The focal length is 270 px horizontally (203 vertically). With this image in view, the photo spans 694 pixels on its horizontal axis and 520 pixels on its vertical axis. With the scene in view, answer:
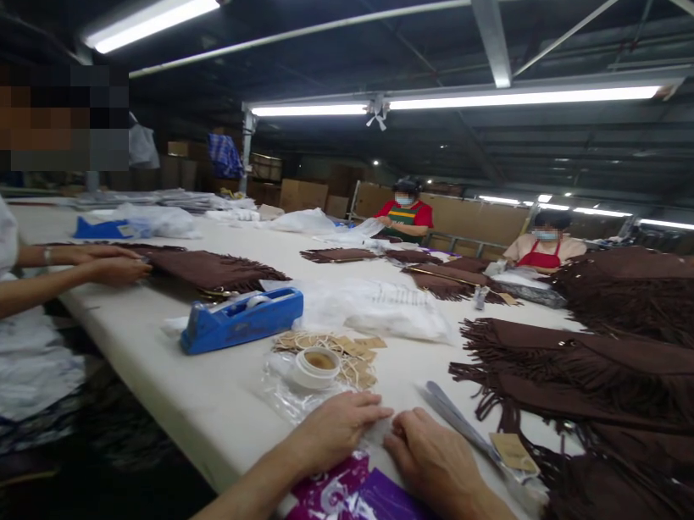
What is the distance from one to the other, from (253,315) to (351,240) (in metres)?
1.162

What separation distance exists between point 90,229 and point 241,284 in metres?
0.828

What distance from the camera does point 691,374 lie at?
1.365 feet

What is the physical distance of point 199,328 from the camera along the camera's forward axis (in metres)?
0.501

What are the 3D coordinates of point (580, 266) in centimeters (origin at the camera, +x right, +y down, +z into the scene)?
(94.4, 3.9, 99.2)

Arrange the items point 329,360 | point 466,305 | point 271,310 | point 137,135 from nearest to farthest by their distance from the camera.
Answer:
point 329,360 < point 271,310 < point 466,305 < point 137,135

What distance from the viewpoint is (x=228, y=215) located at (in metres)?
1.848

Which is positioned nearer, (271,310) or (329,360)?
(329,360)

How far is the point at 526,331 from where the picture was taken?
2.103 feet

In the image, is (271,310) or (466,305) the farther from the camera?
(466,305)

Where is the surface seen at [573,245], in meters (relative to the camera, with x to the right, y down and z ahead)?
(1.513, -0.124, 1.630)

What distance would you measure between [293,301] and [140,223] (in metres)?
0.942

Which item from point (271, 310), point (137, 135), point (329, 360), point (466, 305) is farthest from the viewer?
point (137, 135)

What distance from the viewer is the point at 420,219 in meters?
1.888

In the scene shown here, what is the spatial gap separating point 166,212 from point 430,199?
292.2 cm

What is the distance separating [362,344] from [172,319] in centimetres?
40.6

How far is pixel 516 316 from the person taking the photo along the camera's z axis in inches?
32.35

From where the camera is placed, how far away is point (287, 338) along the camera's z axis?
0.546 metres

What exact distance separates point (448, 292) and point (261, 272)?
633 millimetres

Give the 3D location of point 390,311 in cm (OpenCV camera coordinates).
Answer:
(10.7, 16.4, 64.8)

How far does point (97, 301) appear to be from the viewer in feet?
2.133

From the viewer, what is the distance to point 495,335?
638 mm
